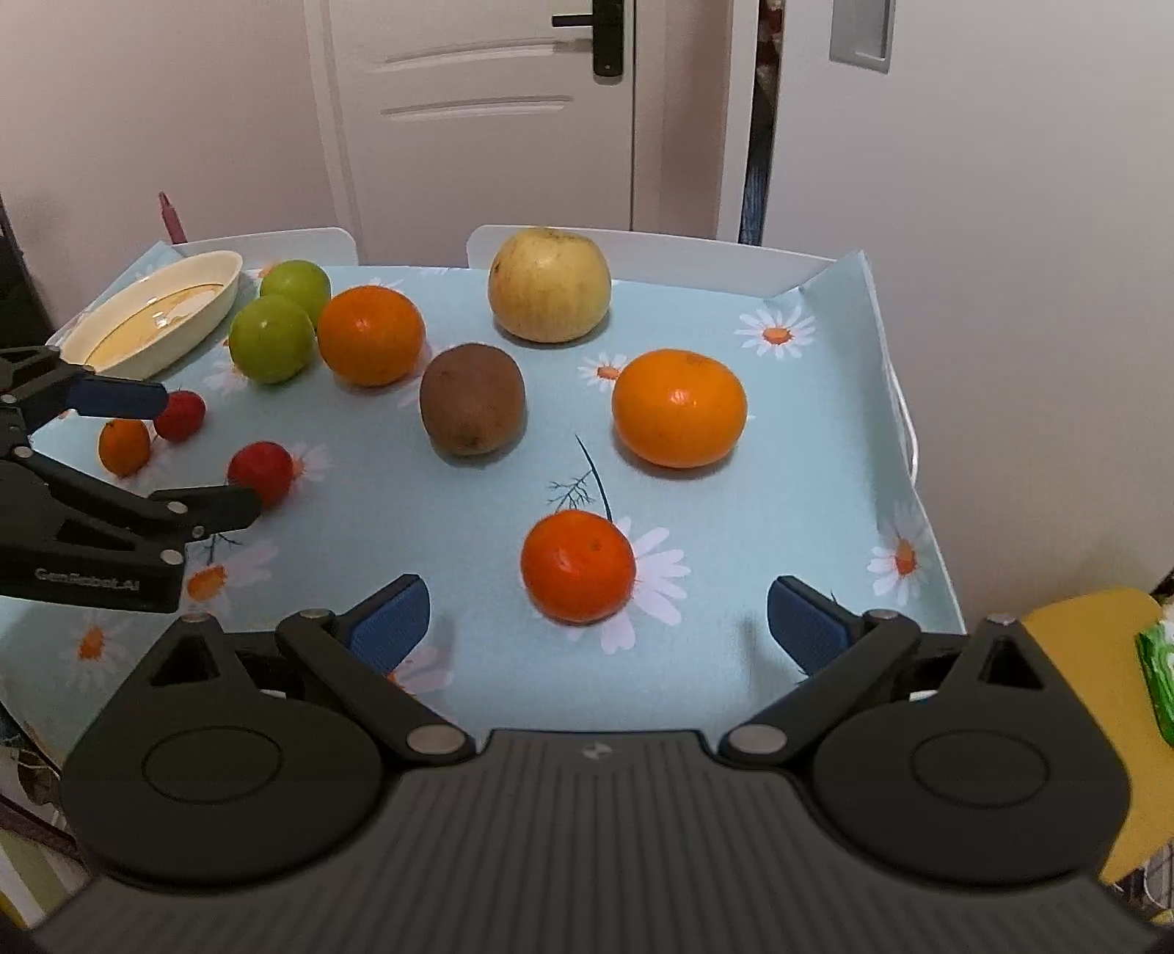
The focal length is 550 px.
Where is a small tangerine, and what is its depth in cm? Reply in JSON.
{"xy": [577, 566], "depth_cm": 17.4}
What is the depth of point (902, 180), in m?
0.334
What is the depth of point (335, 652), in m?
0.075
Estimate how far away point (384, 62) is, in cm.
100.9
